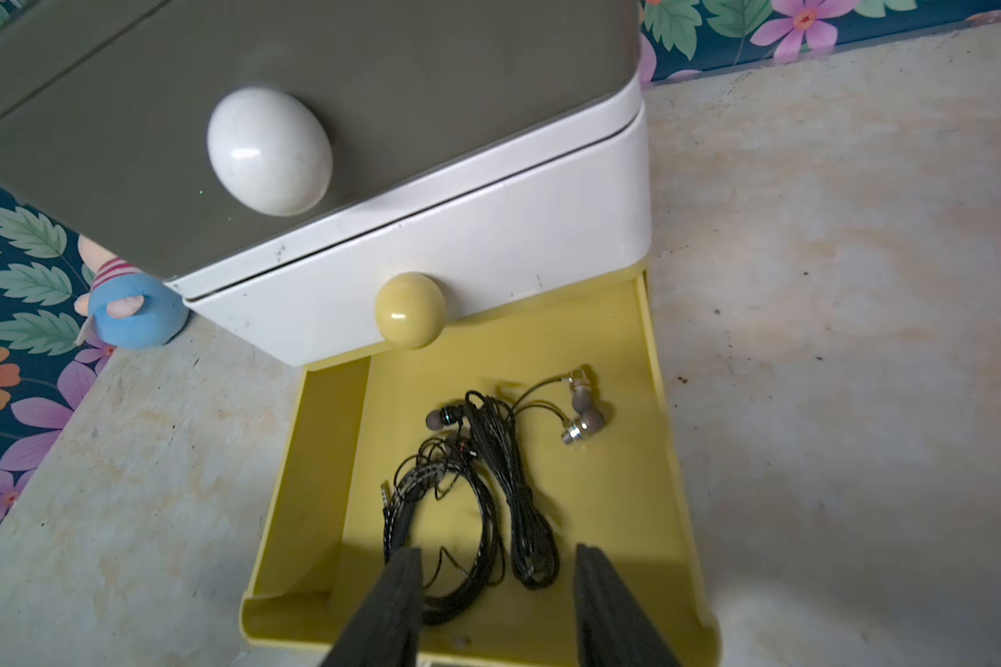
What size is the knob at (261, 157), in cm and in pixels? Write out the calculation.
Actual size ≈ 2.8 cm
Edges: (227, 190), (311, 113)
Apparent size = sqrt((311 - 227)^2 + (190 - 113)^2) = 114 px
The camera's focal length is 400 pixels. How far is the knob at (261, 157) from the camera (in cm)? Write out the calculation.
Distance from the camera = focal length * actual size / apparent size = 400 * 2.8 / 114 = 9.8 cm
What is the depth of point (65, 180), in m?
0.123
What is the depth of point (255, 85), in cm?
10.3
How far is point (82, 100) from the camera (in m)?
0.106
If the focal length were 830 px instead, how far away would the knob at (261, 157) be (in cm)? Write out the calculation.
Distance from the camera = focal length * actual size / apparent size = 830 * 2.8 / 114 = 20.4 cm
